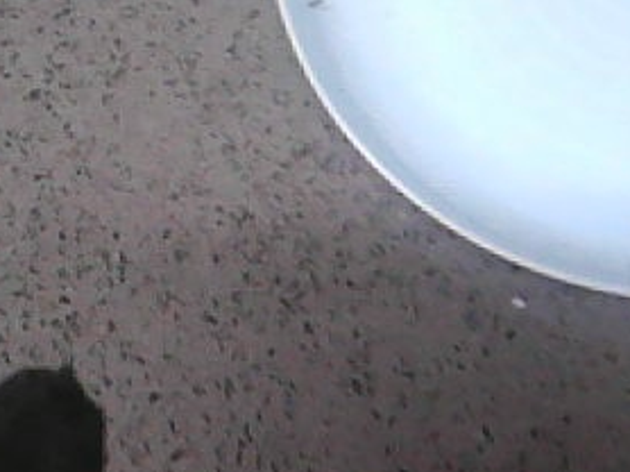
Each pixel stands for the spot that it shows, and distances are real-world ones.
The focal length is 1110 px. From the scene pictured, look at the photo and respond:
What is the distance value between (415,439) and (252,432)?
3.5cm

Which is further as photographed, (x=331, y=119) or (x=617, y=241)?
(x=331, y=119)

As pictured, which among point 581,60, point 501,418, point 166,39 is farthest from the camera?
point 166,39

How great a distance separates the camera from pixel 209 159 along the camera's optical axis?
0.27 metres

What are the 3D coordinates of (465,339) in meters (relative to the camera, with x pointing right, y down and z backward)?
(0.033, 0.023, -0.242)

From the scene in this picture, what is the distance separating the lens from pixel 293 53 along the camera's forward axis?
27.1cm

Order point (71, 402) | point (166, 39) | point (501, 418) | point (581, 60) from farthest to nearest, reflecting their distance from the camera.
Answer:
point (166, 39) > point (581, 60) > point (501, 418) > point (71, 402)

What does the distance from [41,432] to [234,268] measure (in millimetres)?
154

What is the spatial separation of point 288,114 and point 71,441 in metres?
0.17

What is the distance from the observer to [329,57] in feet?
0.84

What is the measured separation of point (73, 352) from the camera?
10.05 inches

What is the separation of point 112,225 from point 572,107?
0.362ft

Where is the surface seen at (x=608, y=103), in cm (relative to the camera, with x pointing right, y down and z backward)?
(6.8, -3.1, -25.1)

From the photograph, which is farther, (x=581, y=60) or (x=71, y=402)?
(x=581, y=60)

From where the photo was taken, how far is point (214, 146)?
0.872ft

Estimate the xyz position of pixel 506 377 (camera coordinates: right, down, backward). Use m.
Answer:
(0.041, 0.030, -0.237)

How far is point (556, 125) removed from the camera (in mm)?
251

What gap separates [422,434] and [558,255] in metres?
0.05

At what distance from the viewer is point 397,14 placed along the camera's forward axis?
0.27 m

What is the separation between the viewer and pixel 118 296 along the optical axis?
0.846 ft

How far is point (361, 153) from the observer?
0.853ft

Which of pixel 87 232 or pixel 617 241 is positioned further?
pixel 87 232

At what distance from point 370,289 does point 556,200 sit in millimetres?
46
